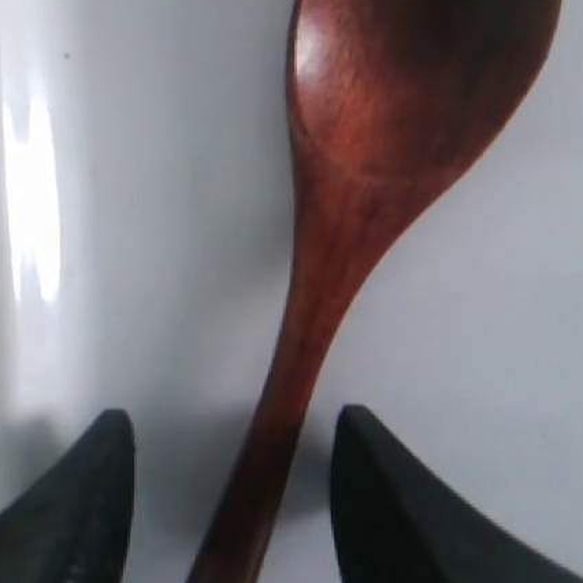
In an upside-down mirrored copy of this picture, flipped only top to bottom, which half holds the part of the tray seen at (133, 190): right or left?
left

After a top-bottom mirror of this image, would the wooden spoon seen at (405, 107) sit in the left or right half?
right

